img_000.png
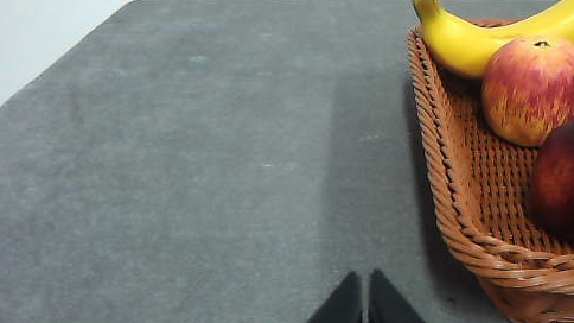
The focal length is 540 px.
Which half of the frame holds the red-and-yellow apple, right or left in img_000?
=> right
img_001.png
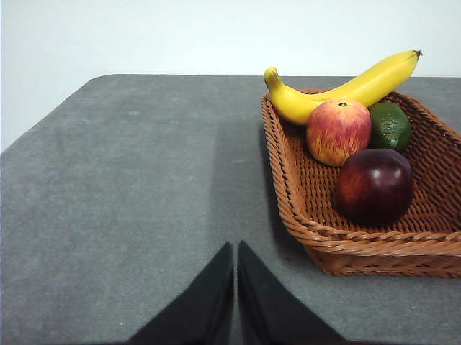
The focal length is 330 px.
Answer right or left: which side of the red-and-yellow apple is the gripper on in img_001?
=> left
